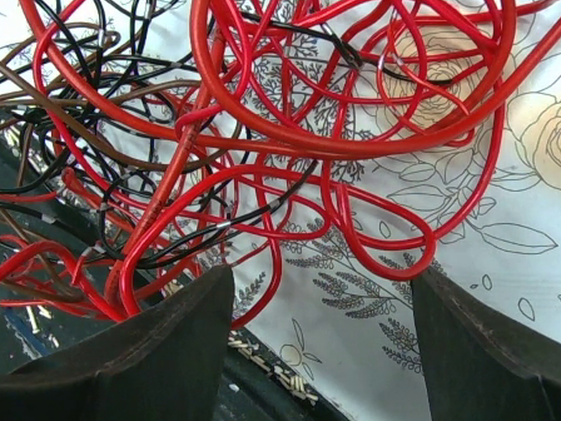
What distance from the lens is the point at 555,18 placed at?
0.410 feet

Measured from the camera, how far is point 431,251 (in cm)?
14.1

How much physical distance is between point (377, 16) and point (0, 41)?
18.2cm

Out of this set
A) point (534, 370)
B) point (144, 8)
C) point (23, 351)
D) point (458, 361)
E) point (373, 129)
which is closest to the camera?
point (534, 370)

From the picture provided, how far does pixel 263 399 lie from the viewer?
19.1cm

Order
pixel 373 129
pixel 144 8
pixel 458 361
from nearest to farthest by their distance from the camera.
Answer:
1. pixel 458 361
2. pixel 373 129
3. pixel 144 8

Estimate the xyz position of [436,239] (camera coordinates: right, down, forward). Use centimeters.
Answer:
(4.7, 0.9, 14.3)

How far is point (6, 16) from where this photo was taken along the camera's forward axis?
0.764ft

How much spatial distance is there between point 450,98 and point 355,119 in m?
0.03

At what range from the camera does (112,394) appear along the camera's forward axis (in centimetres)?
6.9

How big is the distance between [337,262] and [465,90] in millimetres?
67

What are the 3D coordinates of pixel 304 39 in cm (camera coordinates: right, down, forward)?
(0.8, -5.6, 16.1)

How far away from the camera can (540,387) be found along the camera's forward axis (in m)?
0.06

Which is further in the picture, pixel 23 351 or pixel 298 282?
pixel 23 351

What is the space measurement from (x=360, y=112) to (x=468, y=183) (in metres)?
0.04

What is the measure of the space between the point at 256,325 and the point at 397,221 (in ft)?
0.22

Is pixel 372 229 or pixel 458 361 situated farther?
pixel 372 229

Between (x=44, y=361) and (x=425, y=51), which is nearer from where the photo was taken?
(x=44, y=361)

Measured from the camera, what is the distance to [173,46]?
188mm

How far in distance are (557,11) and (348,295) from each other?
0.10m

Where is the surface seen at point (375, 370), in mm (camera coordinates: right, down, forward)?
(31, 53, 159)

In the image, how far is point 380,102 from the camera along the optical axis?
147 millimetres

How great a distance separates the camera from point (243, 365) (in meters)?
0.20
